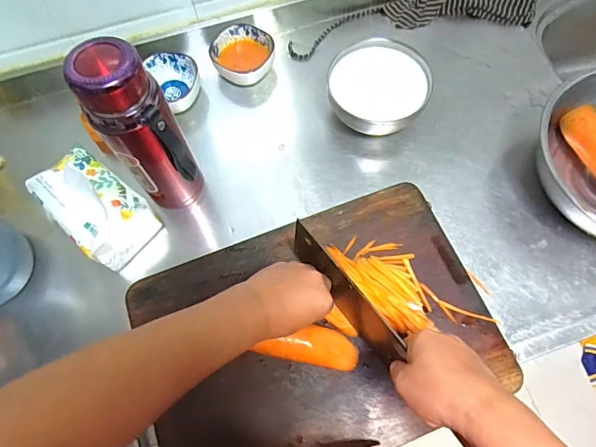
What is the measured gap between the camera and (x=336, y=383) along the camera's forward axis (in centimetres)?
46.0

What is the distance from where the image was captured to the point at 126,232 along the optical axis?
0.519 metres

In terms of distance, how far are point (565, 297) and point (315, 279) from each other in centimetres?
34.6

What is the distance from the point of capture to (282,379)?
46.4 cm

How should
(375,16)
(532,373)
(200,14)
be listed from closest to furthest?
(200,14) < (375,16) < (532,373)

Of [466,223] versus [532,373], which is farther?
[532,373]

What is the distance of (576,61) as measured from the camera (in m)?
0.893

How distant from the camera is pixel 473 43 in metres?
0.677

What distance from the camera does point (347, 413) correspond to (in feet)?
1.460

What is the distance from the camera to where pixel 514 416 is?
283 mm

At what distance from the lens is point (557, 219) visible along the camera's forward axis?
1.824 feet

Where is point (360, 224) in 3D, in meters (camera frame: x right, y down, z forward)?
(0.081, 0.002, 0.530)

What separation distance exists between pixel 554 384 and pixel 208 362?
4.363 ft

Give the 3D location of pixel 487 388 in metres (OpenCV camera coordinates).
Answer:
(0.138, 0.120, 0.301)

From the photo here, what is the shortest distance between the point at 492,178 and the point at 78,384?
22.02 inches

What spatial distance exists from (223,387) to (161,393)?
0.595 feet

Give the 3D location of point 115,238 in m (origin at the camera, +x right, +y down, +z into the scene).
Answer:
(-0.225, 0.019, 0.509)

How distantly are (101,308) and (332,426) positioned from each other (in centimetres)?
41.4

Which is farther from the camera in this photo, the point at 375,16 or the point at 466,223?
the point at 375,16

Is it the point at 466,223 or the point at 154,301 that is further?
the point at 466,223

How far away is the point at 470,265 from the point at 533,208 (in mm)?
124

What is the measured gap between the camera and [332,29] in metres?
0.695

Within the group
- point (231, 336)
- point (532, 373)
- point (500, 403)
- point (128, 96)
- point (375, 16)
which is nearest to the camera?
point (500, 403)
